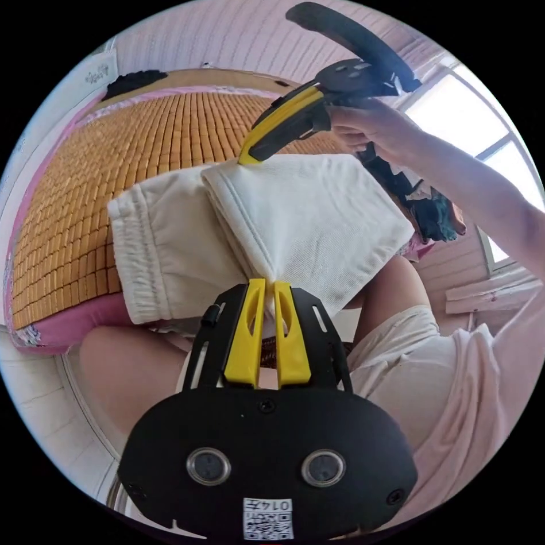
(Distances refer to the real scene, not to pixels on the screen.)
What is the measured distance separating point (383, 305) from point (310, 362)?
17.94 inches

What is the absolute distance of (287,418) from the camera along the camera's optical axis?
0.040 metres

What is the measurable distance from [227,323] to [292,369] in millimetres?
41

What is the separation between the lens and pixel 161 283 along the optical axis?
0.661 ft

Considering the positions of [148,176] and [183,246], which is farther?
[148,176]

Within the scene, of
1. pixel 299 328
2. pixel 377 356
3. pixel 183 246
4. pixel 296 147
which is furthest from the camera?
pixel 296 147

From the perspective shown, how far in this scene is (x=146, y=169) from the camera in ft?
0.948

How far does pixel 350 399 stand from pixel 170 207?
28.9 cm

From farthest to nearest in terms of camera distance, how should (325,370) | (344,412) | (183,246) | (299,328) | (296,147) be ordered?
(296,147) > (183,246) > (299,328) > (325,370) > (344,412)

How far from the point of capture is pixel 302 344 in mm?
73

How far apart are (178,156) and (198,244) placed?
33.5 cm

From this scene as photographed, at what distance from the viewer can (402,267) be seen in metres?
0.455

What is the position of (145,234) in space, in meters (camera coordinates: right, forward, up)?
(-0.191, 0.195, 0.060)

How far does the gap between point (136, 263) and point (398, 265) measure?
71.2cm

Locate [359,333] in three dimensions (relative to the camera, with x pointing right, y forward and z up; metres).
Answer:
(0.254, 0.408, -0.177)

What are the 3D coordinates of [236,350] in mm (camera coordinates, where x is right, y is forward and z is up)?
(-17, 69, -36)

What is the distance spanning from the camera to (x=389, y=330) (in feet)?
1.041

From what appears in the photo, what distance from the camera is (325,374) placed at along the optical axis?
0.192 feet

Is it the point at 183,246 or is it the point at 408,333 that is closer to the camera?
the point at 183,246

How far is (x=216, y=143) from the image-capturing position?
0.390 meters

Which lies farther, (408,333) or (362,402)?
(408,333)

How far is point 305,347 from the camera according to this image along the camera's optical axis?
7.1 centimetres

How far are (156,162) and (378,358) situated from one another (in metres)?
0.715
